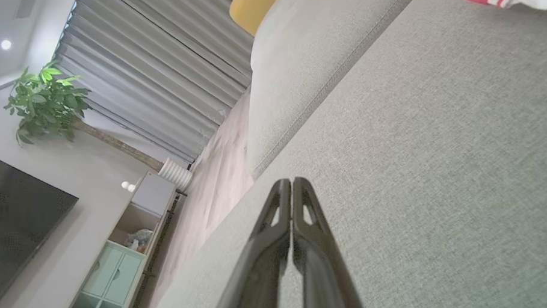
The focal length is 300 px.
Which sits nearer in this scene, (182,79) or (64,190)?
(64,190)

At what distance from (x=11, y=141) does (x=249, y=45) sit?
2.57 meters

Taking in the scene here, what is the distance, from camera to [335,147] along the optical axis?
12.04 inches

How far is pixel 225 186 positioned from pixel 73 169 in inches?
73.09

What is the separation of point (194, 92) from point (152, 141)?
3.018 feet

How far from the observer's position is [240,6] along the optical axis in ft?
9.20

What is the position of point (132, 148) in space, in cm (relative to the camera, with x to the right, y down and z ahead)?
(-161.1, -6.2, 346.7)

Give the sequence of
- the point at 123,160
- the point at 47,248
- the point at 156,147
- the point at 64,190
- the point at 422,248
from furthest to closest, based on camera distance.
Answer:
the point at 156,147 > the point at 123,160 > the point at 64,190 > the point at 47,248 > the point at 422,248

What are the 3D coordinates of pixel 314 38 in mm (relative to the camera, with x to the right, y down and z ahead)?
(97, -274, 706)

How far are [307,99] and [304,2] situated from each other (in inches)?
29.01

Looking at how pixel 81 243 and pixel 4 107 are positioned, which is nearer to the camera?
pixel 81 243

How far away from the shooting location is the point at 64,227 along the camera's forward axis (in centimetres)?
253.4

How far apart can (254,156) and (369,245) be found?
0.52m

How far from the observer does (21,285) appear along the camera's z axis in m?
2.04

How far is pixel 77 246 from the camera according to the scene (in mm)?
2479

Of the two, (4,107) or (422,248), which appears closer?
(422,248)

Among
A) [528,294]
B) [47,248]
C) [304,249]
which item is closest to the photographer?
[304,249]

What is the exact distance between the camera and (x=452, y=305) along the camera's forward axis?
14.1 cm

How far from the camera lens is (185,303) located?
45.5 cm

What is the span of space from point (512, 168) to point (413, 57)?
16.3 centimetres

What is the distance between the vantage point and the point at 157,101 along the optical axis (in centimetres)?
386.7

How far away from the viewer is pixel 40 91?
2947 millimetres

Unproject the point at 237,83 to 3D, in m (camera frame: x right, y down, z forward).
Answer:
(-0.451, -0.888, 3.801)
